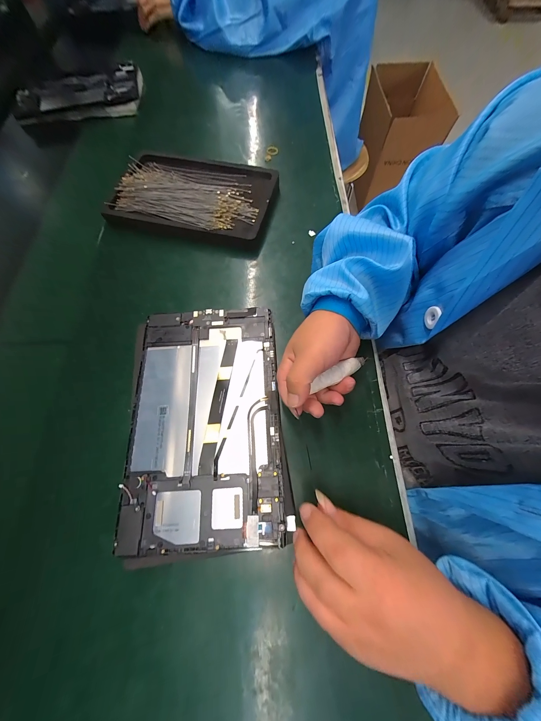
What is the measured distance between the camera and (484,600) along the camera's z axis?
16.5 centimetres

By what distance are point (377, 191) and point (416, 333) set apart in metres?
1.28

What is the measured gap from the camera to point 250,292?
0.34 metres

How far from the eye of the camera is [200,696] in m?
0.20

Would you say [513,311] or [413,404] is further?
[413,404]

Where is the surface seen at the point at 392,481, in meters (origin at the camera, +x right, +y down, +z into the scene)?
(0.124, 0.123, 0.250)

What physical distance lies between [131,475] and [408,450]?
0.28 meters

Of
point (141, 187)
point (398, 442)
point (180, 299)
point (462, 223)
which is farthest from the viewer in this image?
point (141, 187)

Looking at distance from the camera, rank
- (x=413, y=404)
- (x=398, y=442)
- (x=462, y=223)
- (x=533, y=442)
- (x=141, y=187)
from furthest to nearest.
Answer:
(x=141, y=187), (x=398, y=442), (x=413, y=404), (x=462, y=223), (x=533, y=442)

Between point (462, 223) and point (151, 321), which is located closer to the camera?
point (462, 223)

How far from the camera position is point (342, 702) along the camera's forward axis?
0.629ft

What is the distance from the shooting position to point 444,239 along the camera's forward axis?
0.20 m

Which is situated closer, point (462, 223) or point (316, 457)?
point (462, 223)

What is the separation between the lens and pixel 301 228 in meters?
0.38

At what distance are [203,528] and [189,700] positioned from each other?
4.92 inches

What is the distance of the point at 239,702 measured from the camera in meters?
0.20

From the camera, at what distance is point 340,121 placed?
712mm

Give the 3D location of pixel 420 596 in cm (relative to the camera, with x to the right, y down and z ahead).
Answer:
(9.0, 14.2, 14.7)

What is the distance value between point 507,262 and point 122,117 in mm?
745

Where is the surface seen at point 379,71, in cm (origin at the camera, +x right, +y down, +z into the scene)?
(44.7, -118.7, 100.8)

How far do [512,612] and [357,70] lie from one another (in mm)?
1002

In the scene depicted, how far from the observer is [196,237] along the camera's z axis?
36.5 cm

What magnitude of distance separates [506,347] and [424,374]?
3.53 inches
